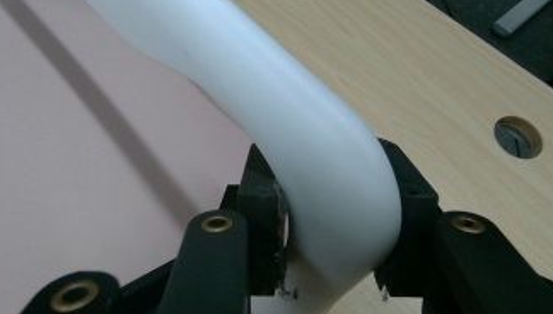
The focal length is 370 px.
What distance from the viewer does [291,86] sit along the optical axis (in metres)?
0.076

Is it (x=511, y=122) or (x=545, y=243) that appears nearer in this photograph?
(x=545, y=243)

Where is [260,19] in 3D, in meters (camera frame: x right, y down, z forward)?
(-0.018, -0.159, 0.423)

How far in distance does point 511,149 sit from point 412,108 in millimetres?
107

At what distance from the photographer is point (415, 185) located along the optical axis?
80 mm

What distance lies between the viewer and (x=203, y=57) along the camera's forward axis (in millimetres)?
80

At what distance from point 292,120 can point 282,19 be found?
37.9 cm

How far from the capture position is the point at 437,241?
2.74 inches

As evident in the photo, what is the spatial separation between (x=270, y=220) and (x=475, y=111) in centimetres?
36.8

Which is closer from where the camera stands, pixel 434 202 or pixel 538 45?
pixel 434 202

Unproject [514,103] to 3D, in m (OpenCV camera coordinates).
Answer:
(0.253, -0.057, 0.381)

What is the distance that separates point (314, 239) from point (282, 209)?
0.010m

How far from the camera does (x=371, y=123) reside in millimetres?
367

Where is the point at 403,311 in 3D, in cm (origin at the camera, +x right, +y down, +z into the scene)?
(10.1, 12.2, 29.4)

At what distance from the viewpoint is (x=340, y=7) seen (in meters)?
0.435

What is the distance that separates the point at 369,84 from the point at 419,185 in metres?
0.325

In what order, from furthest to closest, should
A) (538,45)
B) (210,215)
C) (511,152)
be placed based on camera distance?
1. (538,45)
2. (511,152)
3. (210,215)

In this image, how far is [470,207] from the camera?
1.089 feet

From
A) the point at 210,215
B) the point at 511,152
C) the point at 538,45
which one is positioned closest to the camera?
the point at 210,215

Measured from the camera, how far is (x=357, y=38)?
41.5 centimetres

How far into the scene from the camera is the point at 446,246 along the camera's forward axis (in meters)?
0.065

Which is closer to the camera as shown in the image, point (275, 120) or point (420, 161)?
point (275, 120)

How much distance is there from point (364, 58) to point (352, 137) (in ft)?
1.157
